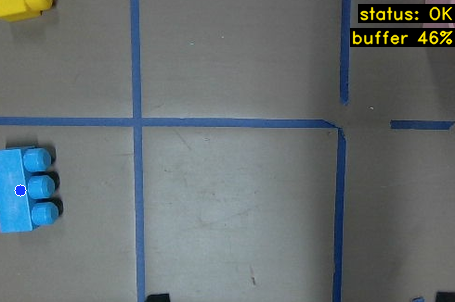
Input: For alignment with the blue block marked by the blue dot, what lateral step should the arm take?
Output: 11.7 inches left
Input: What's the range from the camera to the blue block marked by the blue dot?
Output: 19.0 inches
